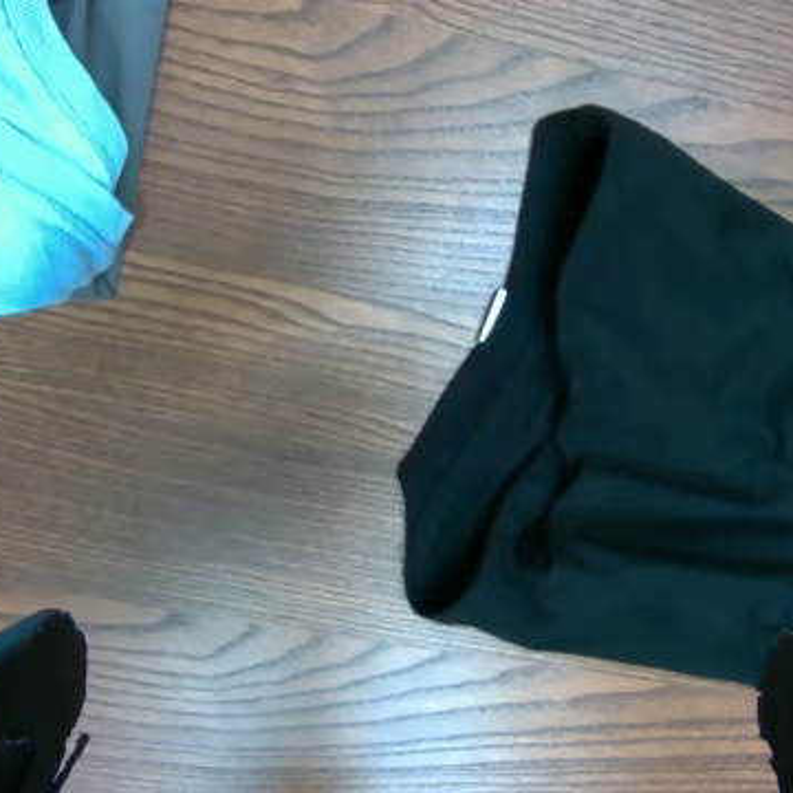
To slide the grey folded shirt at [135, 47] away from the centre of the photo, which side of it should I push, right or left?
Right.

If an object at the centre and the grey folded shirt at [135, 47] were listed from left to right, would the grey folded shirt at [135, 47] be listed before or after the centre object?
Before.

